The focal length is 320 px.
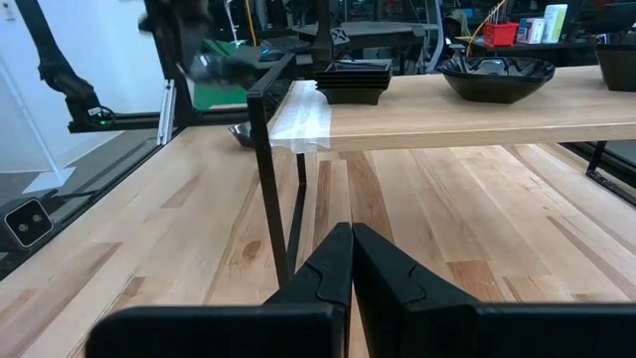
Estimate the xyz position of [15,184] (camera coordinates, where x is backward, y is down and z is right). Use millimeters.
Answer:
(-1838, 22, -1751)

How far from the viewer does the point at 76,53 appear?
201.6cm

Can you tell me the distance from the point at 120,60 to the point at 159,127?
2.128m

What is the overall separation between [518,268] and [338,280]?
1.000 ft

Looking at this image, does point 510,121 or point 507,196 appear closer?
point 510,121

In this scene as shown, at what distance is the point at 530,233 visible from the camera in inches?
13.55

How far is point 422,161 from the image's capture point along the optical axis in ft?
1.687

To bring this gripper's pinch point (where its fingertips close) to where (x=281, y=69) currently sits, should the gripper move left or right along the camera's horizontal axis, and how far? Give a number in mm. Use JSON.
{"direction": "left", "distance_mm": 45}

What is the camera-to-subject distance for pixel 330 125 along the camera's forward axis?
242mm

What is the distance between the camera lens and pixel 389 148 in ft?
0.736

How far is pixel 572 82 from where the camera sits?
0.308 m

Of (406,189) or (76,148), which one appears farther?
(76,148)

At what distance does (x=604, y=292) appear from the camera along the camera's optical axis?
0.271 meters

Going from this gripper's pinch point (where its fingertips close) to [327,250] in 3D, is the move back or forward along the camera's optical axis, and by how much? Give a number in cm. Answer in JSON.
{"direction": "back", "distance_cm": 2.7}

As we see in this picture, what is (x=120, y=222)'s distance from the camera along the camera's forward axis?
0.418 metres

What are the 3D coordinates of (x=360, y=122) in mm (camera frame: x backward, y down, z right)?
(-244, -44, 30)

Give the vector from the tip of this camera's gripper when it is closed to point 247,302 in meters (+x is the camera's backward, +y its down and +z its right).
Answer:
(-0.179, 0.091, -0.075)

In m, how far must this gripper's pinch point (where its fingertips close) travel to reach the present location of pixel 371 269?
0.033

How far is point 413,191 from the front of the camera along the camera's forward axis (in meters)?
0.437

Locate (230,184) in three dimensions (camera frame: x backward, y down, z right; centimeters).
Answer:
(-48.9, 0.6, -13.6)

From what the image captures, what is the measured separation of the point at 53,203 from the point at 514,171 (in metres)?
0.655

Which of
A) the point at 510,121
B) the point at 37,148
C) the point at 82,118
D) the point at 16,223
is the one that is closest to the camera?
the point at 510,121

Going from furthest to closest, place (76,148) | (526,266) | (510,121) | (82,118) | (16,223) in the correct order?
(76,148)
(82,118)
(16,223)
(526,266)
(510,121)

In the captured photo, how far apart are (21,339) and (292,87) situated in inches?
13.29

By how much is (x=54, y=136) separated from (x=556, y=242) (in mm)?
2508

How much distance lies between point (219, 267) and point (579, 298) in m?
0.328

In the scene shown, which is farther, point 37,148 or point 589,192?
point 37,148
